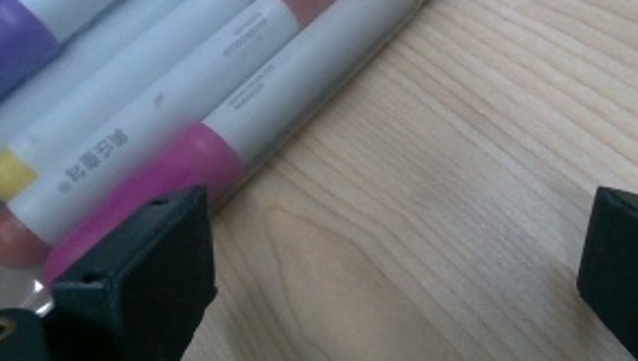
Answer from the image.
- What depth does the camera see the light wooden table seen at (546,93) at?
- The depth is 128 millimetres.
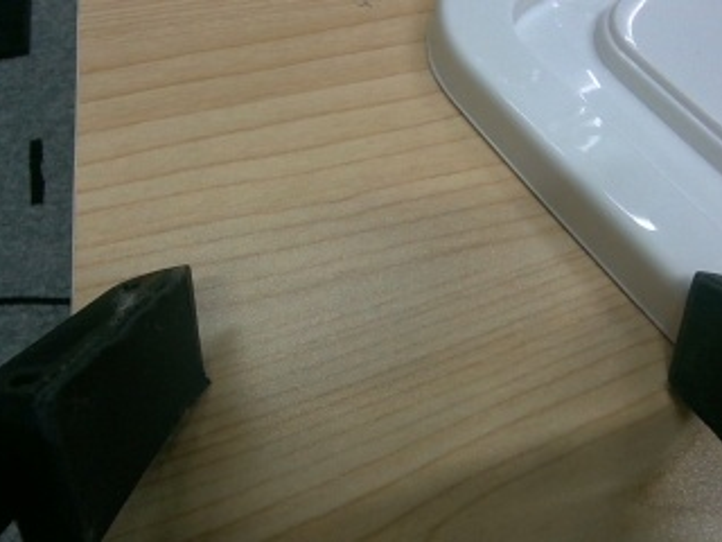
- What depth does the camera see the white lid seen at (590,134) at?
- The depth is 106 millimetres.
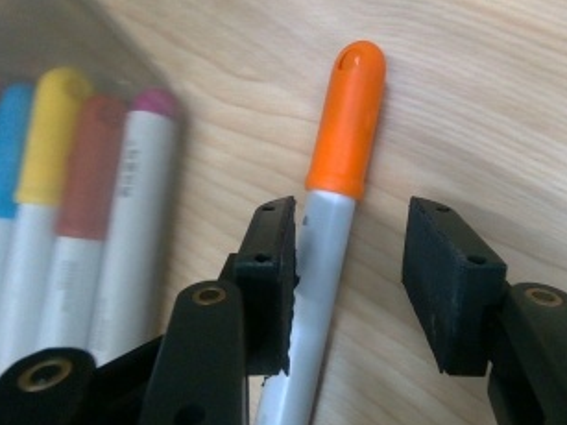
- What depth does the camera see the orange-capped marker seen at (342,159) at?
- The depth is 115 millimetres.
